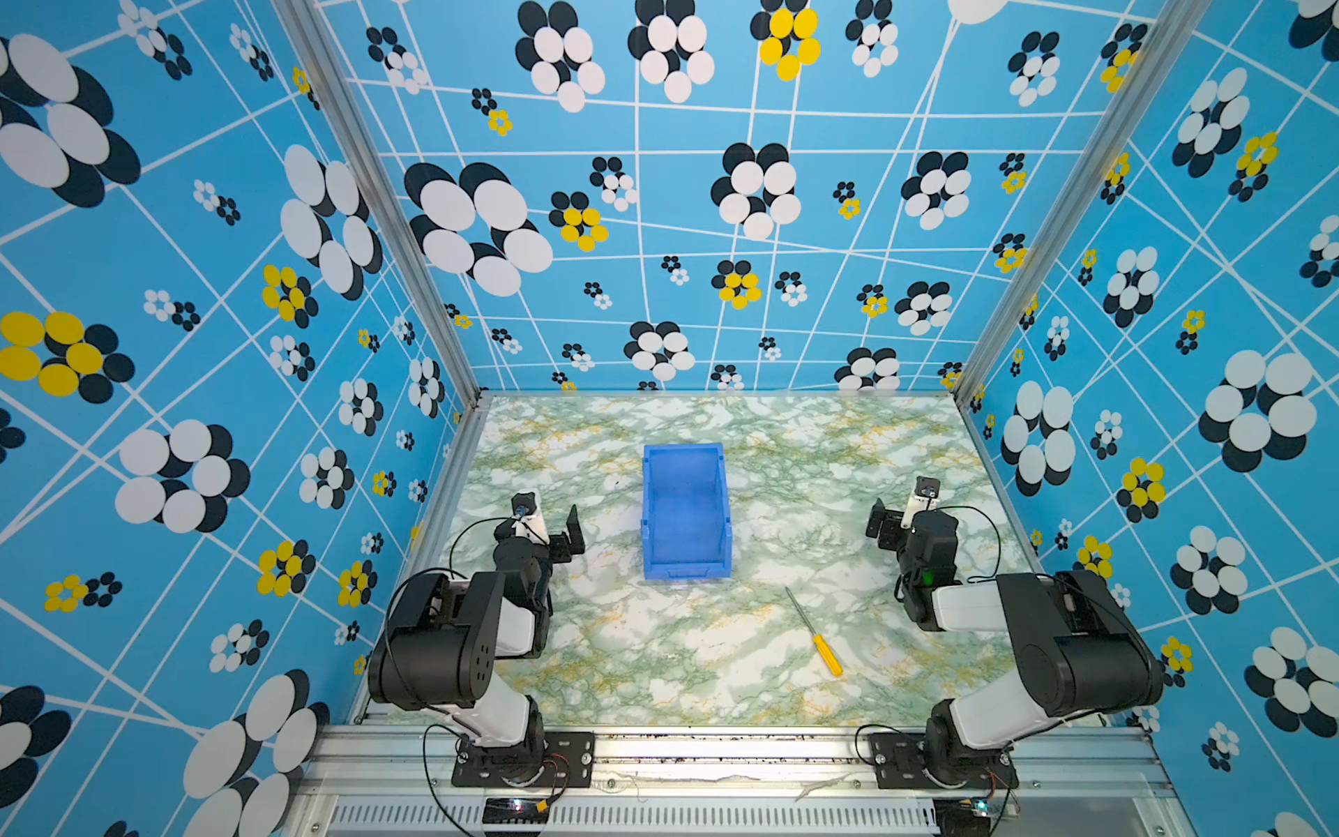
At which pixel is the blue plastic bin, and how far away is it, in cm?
(685, 507), 102.7 cm
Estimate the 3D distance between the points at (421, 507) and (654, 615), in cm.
54.9
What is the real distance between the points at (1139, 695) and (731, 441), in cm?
78.3
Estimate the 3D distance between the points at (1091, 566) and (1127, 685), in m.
0.53
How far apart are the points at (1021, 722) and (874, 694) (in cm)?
29.5
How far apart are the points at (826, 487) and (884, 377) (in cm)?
35.4
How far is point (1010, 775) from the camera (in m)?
0.73
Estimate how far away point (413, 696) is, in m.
0.45
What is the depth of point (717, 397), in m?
1.23
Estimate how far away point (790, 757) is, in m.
0.77
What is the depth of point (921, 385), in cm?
124.1
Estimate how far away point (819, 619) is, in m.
0.89
